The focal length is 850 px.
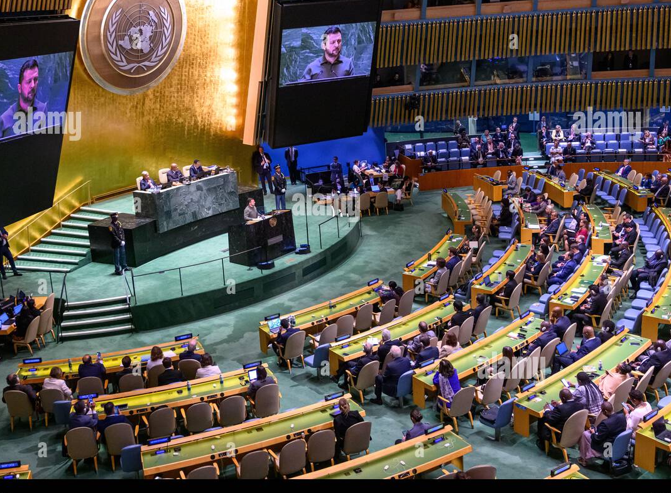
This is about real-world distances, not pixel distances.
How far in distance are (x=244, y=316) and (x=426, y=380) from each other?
569cm

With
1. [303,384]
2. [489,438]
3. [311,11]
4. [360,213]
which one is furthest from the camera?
[360,213]

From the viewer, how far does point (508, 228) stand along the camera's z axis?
2134 cm

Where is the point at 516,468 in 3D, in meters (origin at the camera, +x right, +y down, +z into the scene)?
(2.30, 2.82, 10.86)

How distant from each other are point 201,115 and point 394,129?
394 inches

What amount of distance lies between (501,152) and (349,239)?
864 centimetres

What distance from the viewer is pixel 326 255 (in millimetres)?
19582

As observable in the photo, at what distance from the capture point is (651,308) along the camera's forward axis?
47.3ft

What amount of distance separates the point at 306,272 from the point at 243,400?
290 inches

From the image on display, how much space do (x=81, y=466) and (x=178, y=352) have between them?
2.93 meters

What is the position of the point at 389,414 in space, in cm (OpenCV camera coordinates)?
(80, 247, 1251)

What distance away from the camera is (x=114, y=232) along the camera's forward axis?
57.2ft

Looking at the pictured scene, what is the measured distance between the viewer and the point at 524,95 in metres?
27.5

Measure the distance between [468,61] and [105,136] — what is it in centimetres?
1234

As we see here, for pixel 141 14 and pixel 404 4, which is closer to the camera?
pixel 141 14

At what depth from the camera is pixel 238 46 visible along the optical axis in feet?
75.6

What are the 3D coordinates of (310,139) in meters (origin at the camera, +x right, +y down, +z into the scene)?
(-0.61, -2.56, 20.32)

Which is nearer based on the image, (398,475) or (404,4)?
(398,475)

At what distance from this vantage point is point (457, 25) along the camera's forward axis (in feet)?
84.4

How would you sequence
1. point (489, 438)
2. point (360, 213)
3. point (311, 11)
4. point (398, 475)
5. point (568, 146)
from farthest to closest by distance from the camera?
point (568, 146) → point (360, 213) → point (311, 11) → point (489, 438) → point (398, 475)

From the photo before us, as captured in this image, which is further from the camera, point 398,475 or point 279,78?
point 279,78

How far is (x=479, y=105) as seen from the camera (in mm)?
27384

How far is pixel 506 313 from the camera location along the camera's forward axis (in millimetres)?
16557
